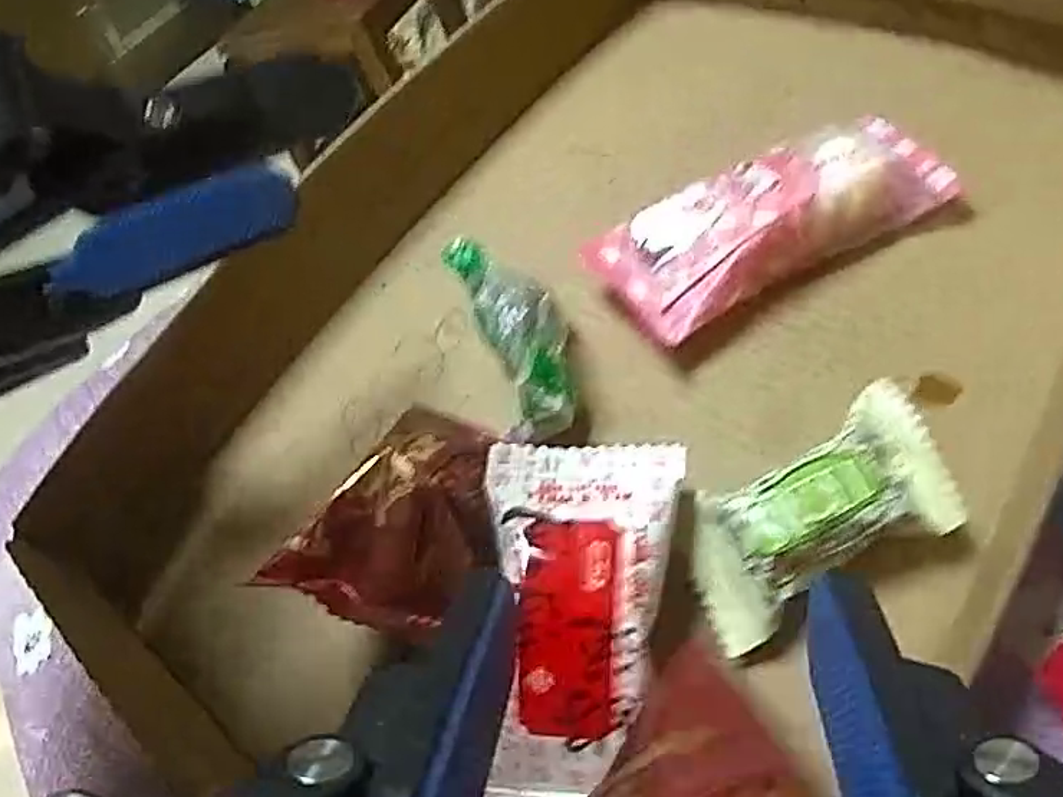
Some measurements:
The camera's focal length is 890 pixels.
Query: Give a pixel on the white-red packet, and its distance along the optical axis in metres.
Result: [579, 612], 0.156 metres
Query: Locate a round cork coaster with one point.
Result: I'd need a view that shows the round cork coaster, and this one doesn't.
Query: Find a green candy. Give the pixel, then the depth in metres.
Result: [522, 332], 0.202 metres
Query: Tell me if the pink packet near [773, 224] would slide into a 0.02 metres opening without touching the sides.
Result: No.
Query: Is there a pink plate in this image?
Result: No.
